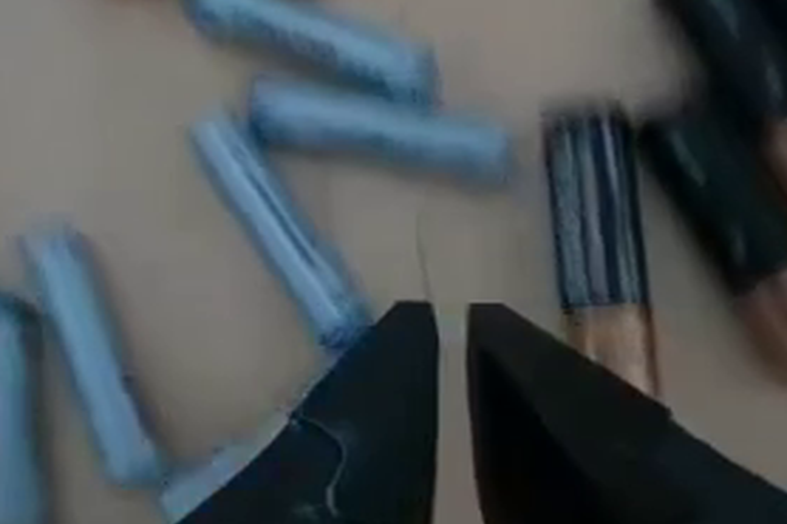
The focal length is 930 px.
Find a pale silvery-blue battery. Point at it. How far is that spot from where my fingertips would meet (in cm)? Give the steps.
Where the fingertips would meet: pixel (444, 343), depth ≈ 10.9 cm
Pale silvery-blue battery: pixel (321, 120), depth ≈ 15.3 cm
Ahead = object depth - fingertip depth = 15.3 - 10.9 = 4.4 cm
Right of the fingertips ≈ -1.6 cm
Down from the fingertips ≈ -2.9 cm
Total distance = √(ahead² + right² + down²) = √(4.4² + (-1.6)² + (-2.9)²) = 5.5 cm
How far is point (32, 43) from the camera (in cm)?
17.0
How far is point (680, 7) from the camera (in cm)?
14.8
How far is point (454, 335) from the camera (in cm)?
15.1
